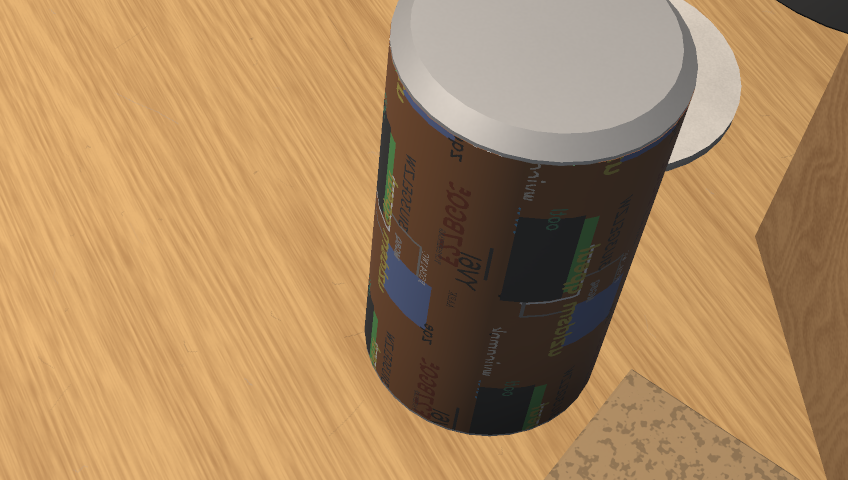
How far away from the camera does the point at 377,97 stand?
0.42 meters

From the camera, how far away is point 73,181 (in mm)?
391

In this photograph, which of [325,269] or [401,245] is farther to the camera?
[325,269]

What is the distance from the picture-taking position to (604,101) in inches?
10.27

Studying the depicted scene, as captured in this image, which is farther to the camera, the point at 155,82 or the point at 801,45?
the point at 801,45

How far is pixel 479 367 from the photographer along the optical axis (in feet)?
1.04

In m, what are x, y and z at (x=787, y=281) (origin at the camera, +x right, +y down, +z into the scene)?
(0.106, 0.012, 0.376)

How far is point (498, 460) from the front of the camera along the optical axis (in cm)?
34.7

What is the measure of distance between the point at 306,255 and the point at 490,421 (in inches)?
3.14

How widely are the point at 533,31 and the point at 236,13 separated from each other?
0.632ft

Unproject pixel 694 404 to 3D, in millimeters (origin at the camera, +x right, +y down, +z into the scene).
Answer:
(76, 46, 362)

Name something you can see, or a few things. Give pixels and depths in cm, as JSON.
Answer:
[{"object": "can", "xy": [515, 196], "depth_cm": 26.5}]

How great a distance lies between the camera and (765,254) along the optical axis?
1.287ft

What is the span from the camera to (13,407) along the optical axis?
34.4 cm

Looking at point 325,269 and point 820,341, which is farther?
point 325,269

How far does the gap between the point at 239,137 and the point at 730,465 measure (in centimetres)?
18.1

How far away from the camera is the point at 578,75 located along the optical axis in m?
0.27

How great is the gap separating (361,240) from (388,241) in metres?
0.08
